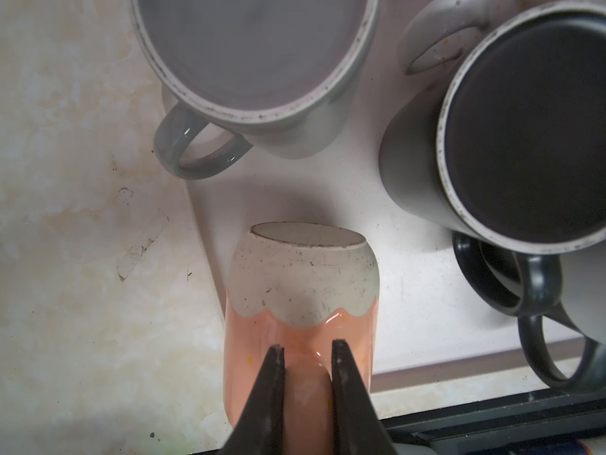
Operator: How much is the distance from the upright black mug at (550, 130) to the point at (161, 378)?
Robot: 11.9 inches
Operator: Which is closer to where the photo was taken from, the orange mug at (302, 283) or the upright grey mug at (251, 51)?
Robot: the upright grey mug
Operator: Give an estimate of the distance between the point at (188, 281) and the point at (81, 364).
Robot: 5.2 inches
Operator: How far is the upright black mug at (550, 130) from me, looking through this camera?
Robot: 3.5 inches
